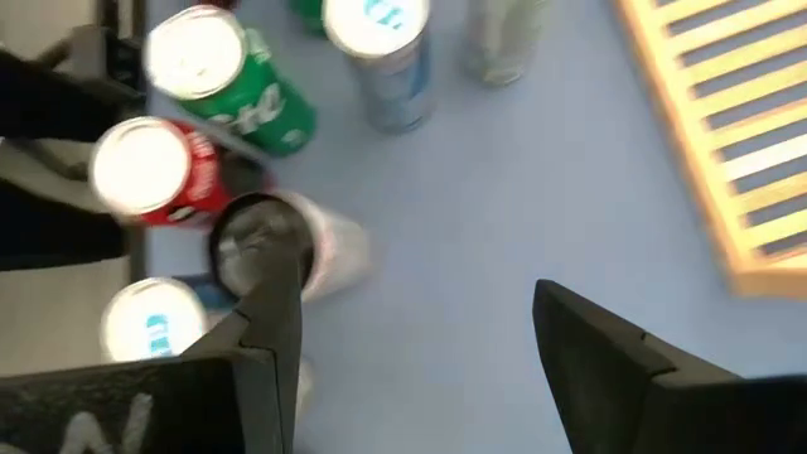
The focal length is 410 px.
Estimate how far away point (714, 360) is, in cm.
30.7
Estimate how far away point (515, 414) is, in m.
0.314
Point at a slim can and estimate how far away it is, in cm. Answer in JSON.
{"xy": [208, 57], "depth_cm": 22.2}
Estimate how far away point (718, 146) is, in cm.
31.6
